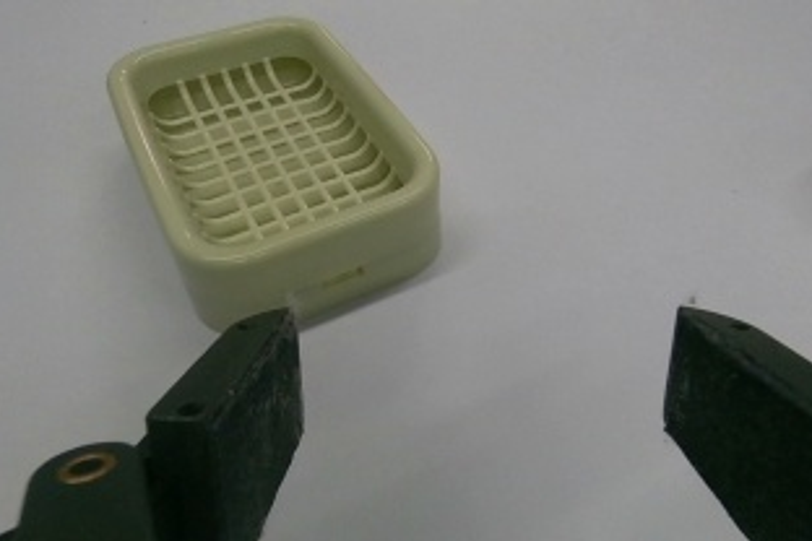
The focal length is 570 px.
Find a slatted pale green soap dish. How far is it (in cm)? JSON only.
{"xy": [287, 165], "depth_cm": 20.0}
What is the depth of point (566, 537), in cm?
14.2
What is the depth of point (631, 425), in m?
0.16
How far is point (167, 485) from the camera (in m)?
0.07
